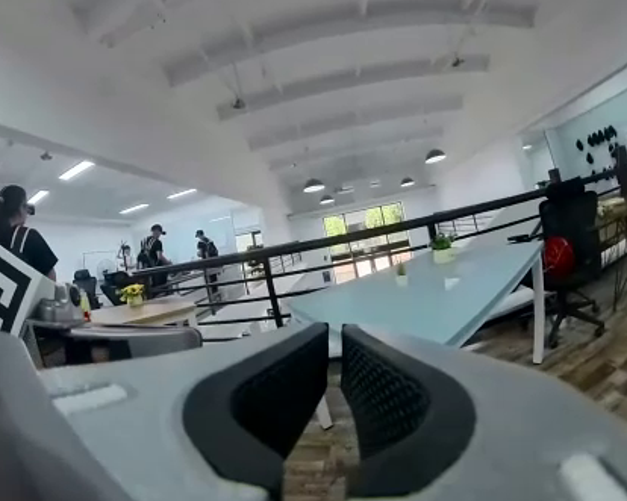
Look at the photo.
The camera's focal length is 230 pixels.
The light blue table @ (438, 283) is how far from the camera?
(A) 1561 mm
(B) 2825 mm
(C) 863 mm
(C)
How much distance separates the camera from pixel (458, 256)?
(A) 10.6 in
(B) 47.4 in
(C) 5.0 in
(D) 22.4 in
(B)
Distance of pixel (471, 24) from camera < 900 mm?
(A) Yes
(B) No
(B)
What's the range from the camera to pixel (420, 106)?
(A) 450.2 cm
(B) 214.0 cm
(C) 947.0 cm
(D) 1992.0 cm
(A)
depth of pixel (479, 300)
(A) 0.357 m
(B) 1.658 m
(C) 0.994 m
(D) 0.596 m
(D)
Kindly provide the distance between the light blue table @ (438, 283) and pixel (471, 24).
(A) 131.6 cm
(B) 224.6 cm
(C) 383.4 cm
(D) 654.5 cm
(C)
